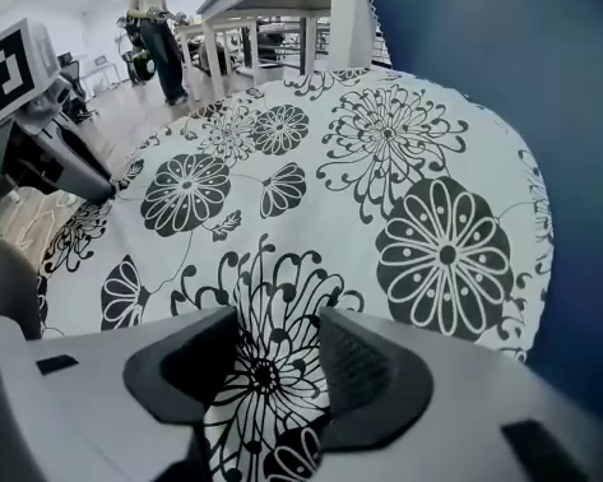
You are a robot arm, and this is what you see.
What's the z-distance of the spot at pixel 181,94 from the camera (feet)?
about 5.0 feet

what is distance of the spot at pixel 168,115 to the camera
(in feet)
about 4.3 feet

nearer the camera? the spot at pixel 134,130 or the spot at pixel 235,72
the spot at pixel 134,130

Compute the norm of the vector from the spot at pixel 199,189 to the spot at pixel 168,115. (in feet)
about 6.5 feet

distance camera the spot at pixel 199,189
(in feet)
about 0.5 feet

